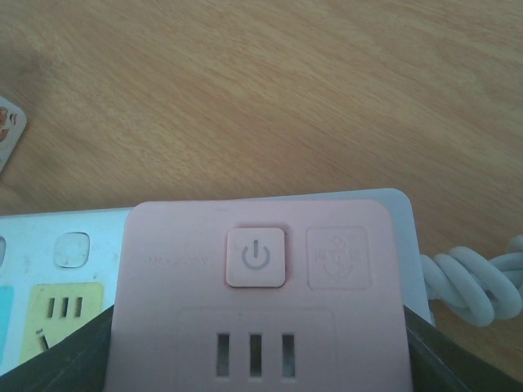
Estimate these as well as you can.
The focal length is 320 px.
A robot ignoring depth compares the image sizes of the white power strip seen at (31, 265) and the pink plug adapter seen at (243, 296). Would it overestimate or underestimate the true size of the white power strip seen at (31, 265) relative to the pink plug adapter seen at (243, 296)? Underestimate.
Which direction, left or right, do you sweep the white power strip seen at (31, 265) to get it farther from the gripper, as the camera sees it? Left.
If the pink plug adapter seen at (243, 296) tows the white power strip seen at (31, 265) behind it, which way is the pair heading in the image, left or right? Right.
